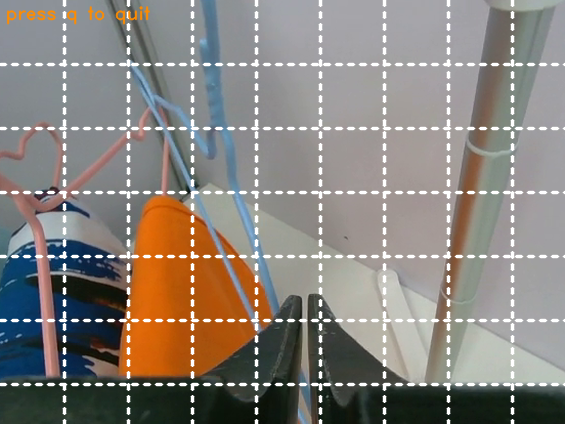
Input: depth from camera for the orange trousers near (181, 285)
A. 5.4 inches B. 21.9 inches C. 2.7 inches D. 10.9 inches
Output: D
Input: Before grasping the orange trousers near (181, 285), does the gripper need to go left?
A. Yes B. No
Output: A
